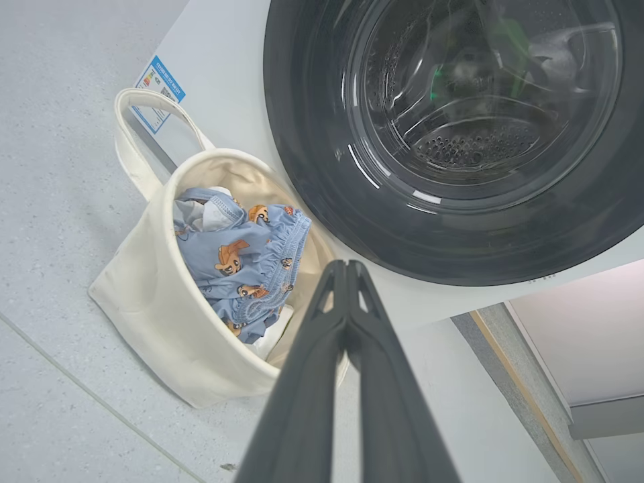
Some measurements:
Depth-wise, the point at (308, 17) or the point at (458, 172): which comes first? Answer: It looks like the point at (308, 17) is nearer.
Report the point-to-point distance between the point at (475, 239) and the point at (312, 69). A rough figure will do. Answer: Close to 30 centimeters.
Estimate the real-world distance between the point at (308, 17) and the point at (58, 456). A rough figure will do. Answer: The distance is about 56 centimeters.
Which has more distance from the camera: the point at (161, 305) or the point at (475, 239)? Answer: The point at (475, 239), it's more distant.
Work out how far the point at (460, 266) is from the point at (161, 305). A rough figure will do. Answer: Just about 37 centimeters.
